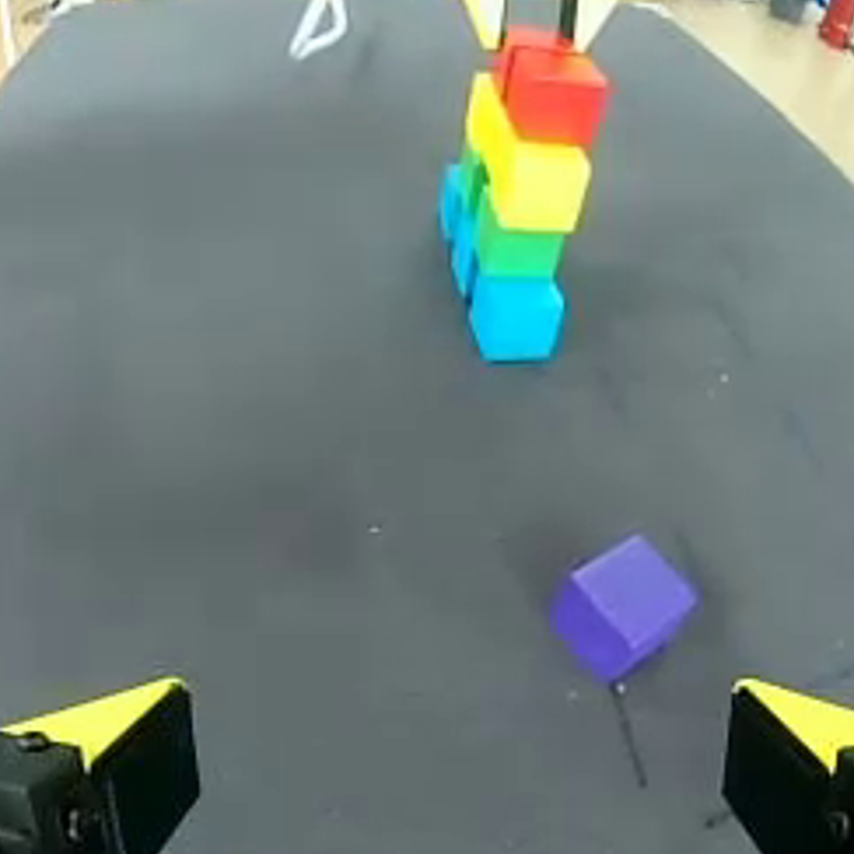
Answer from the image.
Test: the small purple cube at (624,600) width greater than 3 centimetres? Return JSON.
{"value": true}
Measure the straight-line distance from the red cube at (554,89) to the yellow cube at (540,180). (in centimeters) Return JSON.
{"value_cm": 3.6}
